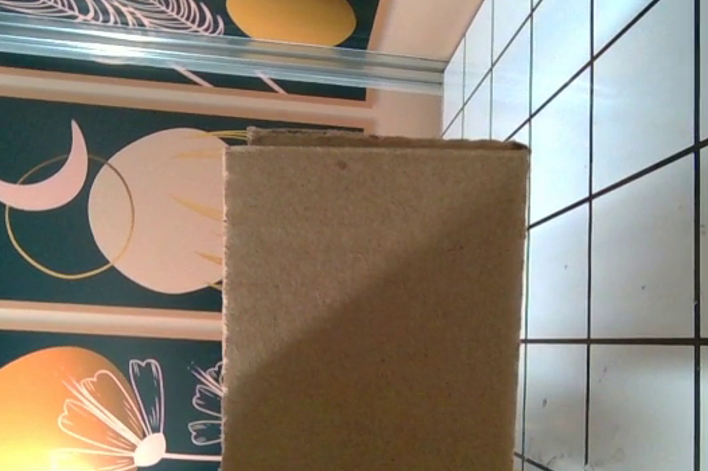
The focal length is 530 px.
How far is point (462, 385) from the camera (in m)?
0.07
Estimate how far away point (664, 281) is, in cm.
29.1
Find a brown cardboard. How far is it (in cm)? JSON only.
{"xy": [374, 256], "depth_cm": 7.2}
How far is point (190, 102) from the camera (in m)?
0.82
